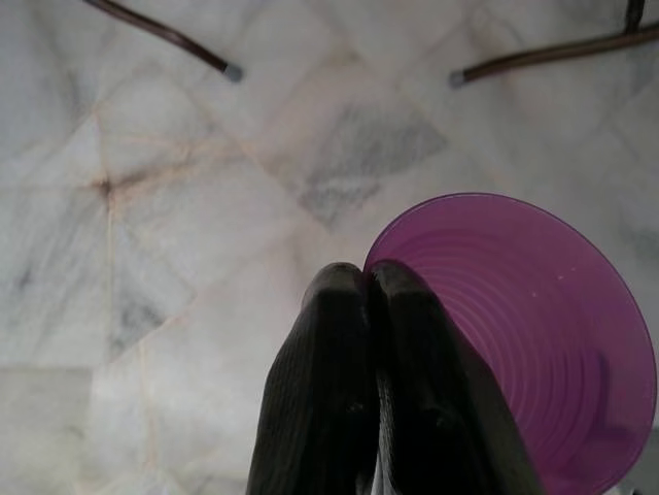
From point column 74, row 87 to the purple cup at column 536, row 330 it is 92.9 cm.
From point column 196, row 262 to point column 552, row 26 it is 78.6 cm.
From point column 281, row 139 to point column 212, row 434 it is 49.9 cm.
From point column 12, row 170 to point column 287, row 192 it is 53.7 cm.
